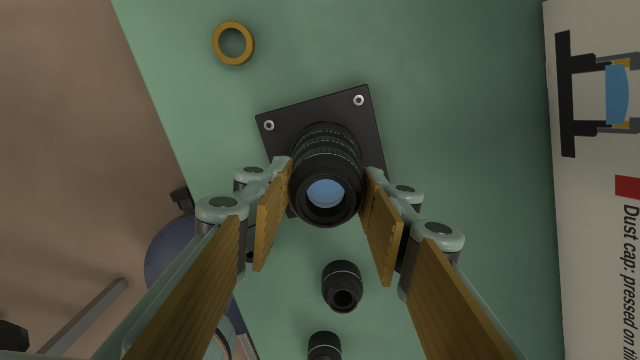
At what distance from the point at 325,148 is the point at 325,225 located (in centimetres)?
5.4

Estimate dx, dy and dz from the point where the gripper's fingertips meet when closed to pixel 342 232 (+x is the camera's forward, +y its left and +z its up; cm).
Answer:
(14.4, -2.1, -4.7)

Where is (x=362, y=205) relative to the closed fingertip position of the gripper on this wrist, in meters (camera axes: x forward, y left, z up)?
(0.006, -0.024, -0.007)

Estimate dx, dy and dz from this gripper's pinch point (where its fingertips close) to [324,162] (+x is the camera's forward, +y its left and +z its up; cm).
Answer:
(-0.7, 0.1, 2.0)

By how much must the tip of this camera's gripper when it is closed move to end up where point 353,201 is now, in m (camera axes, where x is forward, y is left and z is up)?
(-0.012, -0.016, -0.003)

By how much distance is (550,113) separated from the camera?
0.982 feet

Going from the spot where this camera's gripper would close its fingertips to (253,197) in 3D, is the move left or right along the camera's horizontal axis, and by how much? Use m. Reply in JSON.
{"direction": "left", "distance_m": 0.034}

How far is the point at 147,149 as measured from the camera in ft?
4.00

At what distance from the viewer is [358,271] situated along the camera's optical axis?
34.8 cm

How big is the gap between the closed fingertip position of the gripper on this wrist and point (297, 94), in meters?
0.14

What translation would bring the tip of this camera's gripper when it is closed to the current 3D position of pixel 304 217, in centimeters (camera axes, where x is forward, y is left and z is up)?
(-0.8, 1.3, -1.3)

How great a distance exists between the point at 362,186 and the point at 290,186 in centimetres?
4.5

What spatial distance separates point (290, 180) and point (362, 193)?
46 mm

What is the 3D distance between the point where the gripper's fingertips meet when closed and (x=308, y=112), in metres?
0.12

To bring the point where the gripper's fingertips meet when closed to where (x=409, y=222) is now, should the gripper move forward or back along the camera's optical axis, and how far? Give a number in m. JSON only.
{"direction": "back", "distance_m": 0.059}

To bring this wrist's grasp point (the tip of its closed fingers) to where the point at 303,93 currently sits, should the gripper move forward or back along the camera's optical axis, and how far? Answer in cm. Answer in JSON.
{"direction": "forward", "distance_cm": 10.1}

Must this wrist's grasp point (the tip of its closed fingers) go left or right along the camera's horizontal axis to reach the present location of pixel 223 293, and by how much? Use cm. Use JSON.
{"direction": "left", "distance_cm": 3.7}

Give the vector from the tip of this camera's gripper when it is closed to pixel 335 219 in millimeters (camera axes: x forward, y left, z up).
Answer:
(-3, -6, -15)

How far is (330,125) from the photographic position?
0.919 feet

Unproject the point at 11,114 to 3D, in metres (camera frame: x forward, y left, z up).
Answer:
(1.188, 1.162, 0.247)
